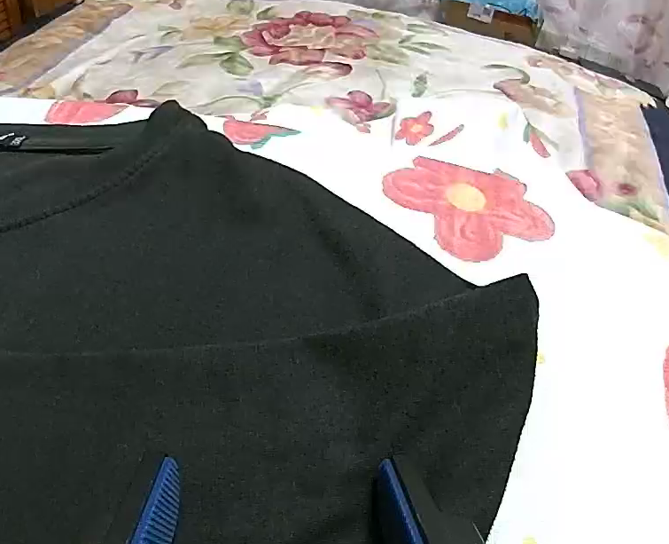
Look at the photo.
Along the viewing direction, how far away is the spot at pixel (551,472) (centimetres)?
12.5 cm
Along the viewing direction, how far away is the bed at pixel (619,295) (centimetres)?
17.2 cm
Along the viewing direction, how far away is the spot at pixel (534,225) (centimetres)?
19.2 cm
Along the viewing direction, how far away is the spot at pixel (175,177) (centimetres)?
19.1 cm
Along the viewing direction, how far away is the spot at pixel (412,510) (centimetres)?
9.6 cm
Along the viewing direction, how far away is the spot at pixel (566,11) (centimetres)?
160.8 cm
